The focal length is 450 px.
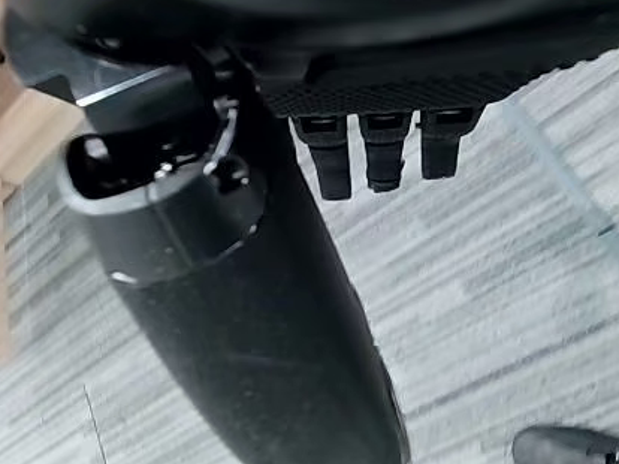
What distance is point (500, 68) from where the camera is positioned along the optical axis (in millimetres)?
60

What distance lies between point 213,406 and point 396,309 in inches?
22.47

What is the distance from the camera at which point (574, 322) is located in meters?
0.520

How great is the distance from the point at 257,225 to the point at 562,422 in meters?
0.591

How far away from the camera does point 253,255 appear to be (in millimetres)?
63

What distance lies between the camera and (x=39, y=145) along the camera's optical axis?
1.005m

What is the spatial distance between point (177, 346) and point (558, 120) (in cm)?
60.4

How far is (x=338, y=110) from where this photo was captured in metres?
0.071

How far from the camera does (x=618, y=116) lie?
519mm

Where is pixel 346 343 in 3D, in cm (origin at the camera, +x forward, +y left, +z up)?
(7.4, -0.6, -1.8)

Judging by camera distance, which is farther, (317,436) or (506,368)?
(506,368)

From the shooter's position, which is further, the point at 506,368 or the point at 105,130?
the point at 506,368

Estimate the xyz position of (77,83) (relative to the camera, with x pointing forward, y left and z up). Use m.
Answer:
(0.058, 0.029, 0.018)

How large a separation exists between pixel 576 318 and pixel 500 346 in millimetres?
94

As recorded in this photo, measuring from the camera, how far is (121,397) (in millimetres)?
848

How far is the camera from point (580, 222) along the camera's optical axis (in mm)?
526

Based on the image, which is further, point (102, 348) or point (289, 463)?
point (102, 348)

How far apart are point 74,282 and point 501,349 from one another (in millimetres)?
814

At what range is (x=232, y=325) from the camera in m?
0.064

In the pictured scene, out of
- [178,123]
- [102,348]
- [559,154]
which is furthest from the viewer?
[102,348]

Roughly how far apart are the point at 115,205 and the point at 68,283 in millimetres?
1015

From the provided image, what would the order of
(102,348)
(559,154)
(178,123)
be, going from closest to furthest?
1. (178,123)
2. (559,154)
3. (102,348)

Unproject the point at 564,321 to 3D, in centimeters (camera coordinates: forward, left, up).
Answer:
(52.5, -30.3, -10.6)
